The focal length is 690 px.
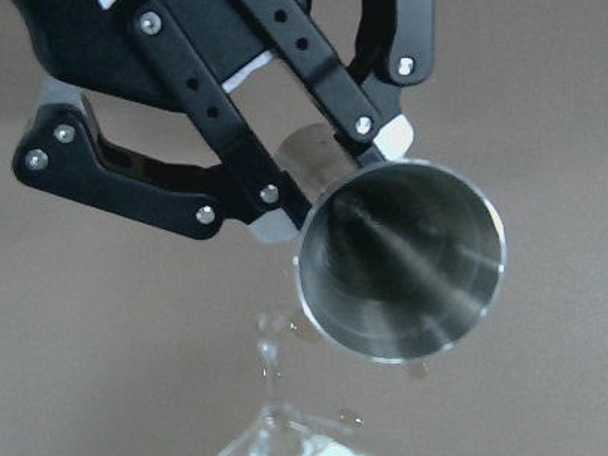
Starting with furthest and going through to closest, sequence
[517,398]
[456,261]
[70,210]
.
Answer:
[517,398] → [70,210] → [456,261]

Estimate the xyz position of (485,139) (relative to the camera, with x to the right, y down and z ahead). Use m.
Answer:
(0.092, -0.045, 0.358)

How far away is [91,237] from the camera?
35.3 centimetres

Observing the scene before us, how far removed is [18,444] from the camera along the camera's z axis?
0.36 meters

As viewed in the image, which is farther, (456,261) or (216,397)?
(216,397)

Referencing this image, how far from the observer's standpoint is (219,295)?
1.181ft

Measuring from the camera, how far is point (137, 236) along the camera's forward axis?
1.161 feet

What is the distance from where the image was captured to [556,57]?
35.6cm

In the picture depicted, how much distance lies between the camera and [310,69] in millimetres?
176

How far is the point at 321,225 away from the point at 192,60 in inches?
2.10

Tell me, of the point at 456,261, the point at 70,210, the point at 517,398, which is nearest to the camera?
the point at 456,261

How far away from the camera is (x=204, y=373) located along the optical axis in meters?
0.36

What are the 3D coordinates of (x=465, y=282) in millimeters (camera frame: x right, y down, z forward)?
(38, 13, 166)

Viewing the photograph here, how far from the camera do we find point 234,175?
18.8 cm

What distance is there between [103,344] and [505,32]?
0.26 meters

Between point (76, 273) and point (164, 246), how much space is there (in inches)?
1.92

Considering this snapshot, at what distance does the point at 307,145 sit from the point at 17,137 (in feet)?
0.61

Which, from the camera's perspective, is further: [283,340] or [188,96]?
[283,340]

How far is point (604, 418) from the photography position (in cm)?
37.8

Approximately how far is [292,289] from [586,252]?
0.15 meters

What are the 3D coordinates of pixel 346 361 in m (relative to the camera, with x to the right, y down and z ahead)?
(0.022, 0.070, 0.368)

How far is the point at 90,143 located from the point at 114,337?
0.21 meters

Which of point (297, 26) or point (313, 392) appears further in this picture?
point (313, 392)
